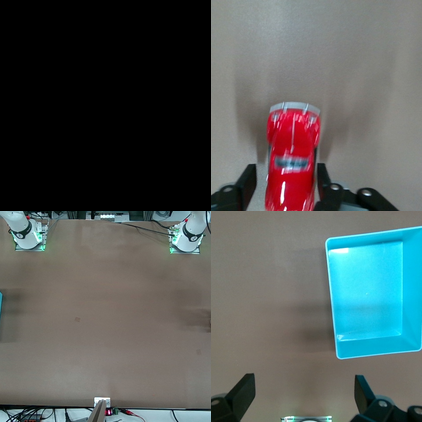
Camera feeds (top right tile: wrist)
Laterally, the toy at (292,145) lies away from the gripper tips by 0.7 cm right.
In the gripper's camera frame, the direction toward the toy at (292,145) is up.
The image puts the toy at (292,145) at a depth of 12.5 cm.
